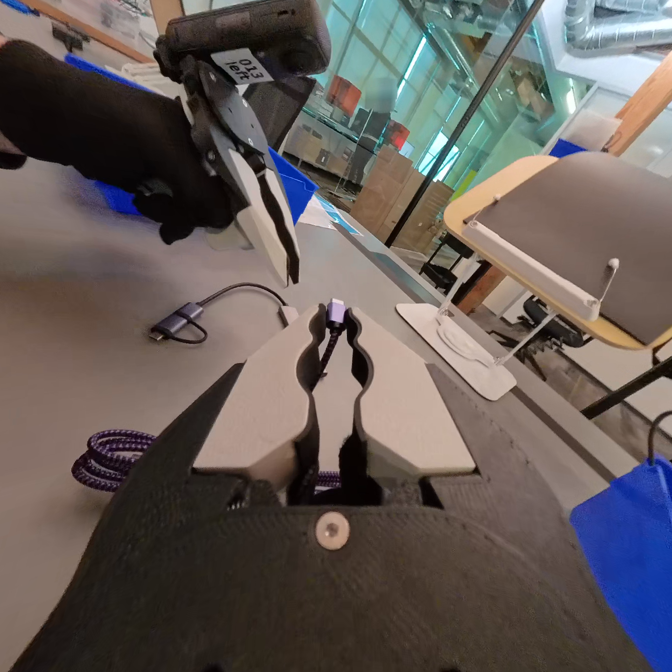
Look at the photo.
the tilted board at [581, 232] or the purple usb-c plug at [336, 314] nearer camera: purple usb-c plug
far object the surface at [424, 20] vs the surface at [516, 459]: surface at [424, 20]
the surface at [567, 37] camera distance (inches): 104.4
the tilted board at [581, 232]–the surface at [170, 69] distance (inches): 20.5
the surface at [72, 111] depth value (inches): 7.4
